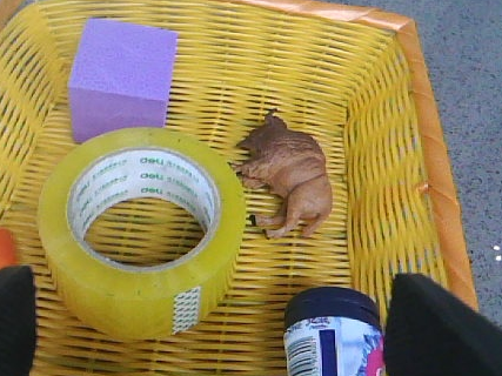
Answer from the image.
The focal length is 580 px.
If a grasp were aimed at the exact centre of this view, on which side of the gripper would the tape at pixel column 127, row 301 be, left or right?
Options: right | left

left

Which way, right or left, should the robot turn its wrist to bring the yellow basket at pixel column 341, row 69 to the middle of the picture?
Options: right | left

right

If this photo were printed on thin paper and viewed from the printed side, on which side would the yellow basket at pixel column 341, row 69 be: left or right?
Options: right | left

right

